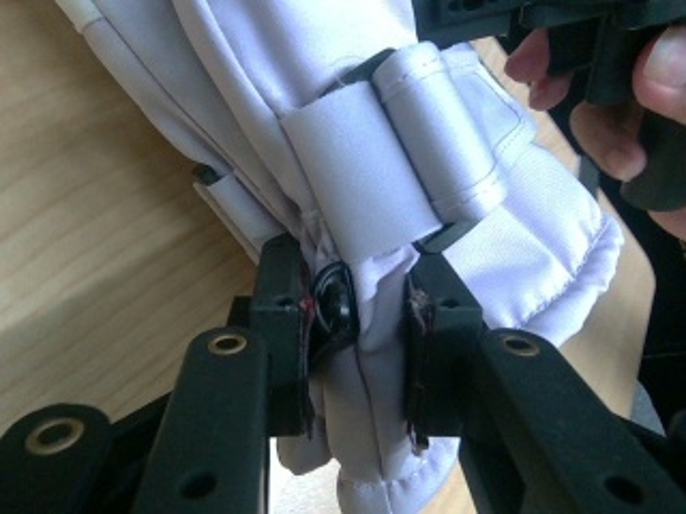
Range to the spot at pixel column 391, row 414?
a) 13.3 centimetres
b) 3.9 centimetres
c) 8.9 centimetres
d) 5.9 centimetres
c)
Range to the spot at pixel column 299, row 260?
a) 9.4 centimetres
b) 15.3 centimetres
a)
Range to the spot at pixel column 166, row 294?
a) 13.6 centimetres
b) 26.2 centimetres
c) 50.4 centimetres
a)
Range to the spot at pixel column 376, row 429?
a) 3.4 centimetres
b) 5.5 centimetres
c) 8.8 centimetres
c)
